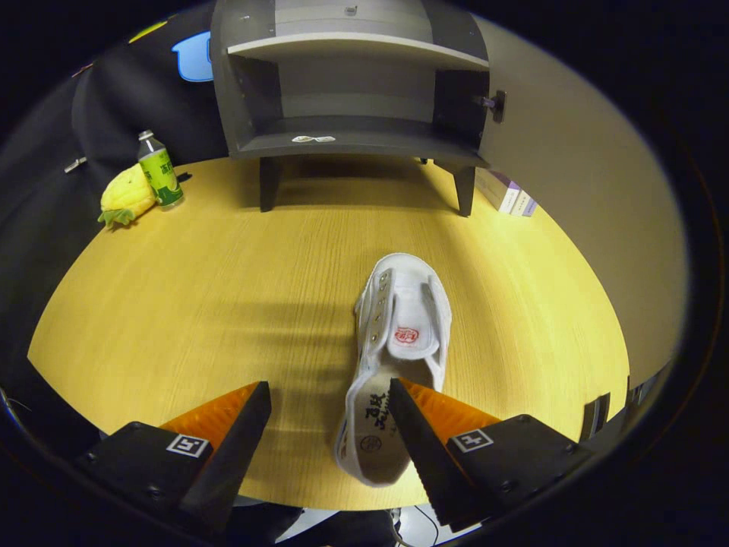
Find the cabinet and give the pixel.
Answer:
(354, 84)

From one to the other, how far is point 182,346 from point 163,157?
0.382 m

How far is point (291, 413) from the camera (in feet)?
0.566

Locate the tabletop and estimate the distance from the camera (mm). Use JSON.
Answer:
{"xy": [202, 304], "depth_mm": 237}

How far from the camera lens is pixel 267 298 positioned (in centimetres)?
25.0

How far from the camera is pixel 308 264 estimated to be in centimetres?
28.6

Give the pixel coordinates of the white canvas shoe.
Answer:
(399,334)

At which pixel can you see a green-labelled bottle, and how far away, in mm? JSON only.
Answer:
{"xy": [159, 171], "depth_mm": 296}

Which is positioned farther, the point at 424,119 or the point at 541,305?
the point at 424,119

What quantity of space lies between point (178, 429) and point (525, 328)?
32.3 centimetres

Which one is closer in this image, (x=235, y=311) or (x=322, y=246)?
(x=235, y=311)

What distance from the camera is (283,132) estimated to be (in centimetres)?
31.1

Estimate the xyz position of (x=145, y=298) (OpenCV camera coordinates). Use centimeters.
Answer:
(-28.3, 3.5, 23.1)

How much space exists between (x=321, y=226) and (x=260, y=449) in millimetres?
312

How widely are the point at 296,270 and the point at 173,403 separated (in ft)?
0.719

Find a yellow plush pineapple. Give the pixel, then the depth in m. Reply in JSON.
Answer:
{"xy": [125, 199], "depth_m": 0.294}

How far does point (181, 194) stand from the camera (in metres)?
0.375

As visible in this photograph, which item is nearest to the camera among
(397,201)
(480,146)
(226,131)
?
(226,131)

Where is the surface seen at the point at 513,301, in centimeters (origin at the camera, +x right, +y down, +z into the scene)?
(18.6, 3.7, 26.6)

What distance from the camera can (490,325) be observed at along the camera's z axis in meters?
0.244

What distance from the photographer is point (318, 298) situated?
25.4 cm

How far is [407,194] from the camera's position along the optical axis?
40.8 centimetres
